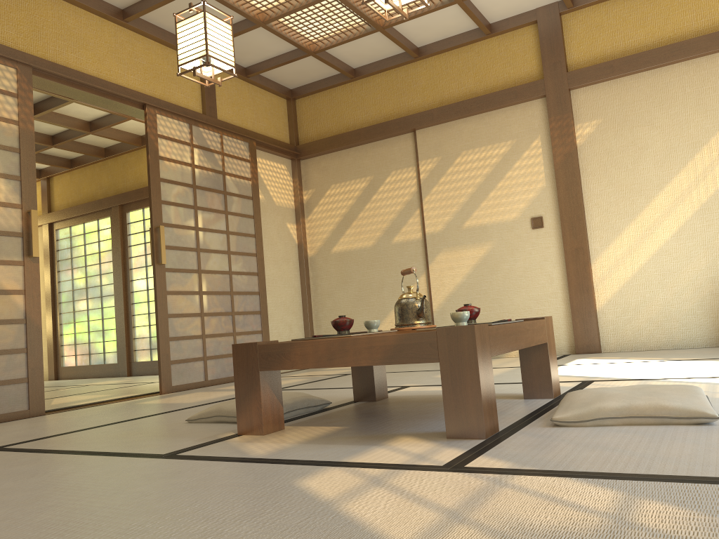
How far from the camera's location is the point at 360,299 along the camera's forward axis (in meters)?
6.32

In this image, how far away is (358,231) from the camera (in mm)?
6355

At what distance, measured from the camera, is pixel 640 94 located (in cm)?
502

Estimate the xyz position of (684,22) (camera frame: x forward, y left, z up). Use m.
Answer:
(4.88, -2.55, 1.93)

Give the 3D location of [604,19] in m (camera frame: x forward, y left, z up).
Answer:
(5.19, -2.04, 2.08)

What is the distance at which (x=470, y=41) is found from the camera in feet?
18.7

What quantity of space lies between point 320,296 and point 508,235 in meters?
2.10

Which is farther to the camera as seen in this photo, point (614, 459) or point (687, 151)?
point (687, 151)

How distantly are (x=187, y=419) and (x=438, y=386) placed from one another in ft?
4.64

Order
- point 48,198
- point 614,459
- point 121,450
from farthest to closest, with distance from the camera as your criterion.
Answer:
point 48,198, point 121,450, point 614,459

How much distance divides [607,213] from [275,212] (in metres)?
3.15

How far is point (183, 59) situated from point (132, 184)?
16.9 ft

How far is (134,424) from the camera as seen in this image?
2.99 metres

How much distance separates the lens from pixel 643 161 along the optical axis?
16.4 ft

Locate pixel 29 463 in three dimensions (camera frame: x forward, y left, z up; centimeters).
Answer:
(217, 115, -68)

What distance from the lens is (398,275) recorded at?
20.0 ft

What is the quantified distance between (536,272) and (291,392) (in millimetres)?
3046

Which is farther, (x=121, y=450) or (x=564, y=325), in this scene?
(x=564, y=325)

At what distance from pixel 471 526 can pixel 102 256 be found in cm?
815

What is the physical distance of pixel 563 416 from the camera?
2003 mm

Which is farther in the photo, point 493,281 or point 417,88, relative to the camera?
point 417,88

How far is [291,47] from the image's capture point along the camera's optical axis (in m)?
5.75

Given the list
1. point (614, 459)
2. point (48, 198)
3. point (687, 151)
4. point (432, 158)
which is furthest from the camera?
point (48, 198)
